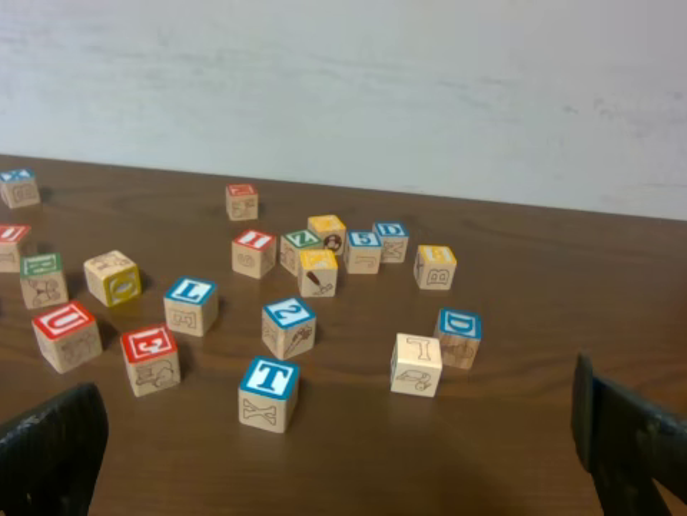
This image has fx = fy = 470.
Which one's nearer, the point at (246,354) or the point at (434,43)? Answer: the point at (246,354)
Camera distance of the point at (344,254)? I need it in centimeters. Answer: 46.3 centimetres
The point at (463,217) is how far from the camera? I need it in centimeters. Answer: 58.9 centimetres
Quick check: how far is the point at (507,70) from the point at (434,43)? I need it in centimeters. Answer: 9.5 centimetres
Tell me whether the point at (663,304) is closer to the camera than the point at (507,70). Reply YES or NO. Answer: YES
If you measured straight from the point at (347,102) to the point at (463,217) with a ruler, what would you get? I need it in centimeters. Answer: 20.3 centimetres
Please tell me the depth of the point at (347,102) as seen from the camera. I need it in centimeters. Answer: 57.1 centimetres
How far would I have to move to get from the point at (663,304) to the point at (344,254) in a straight line? I need it in centimeters. Answer: 32.3 centimetres
